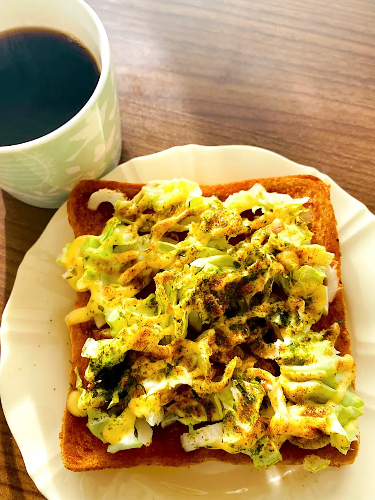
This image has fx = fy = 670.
the open-faced sandwich span across (cm):
13
the toast slice located at (170, 437) distance from the open-faced sandwich located at (208, 325) (cm):
5
the toast slice real width (cm):
14
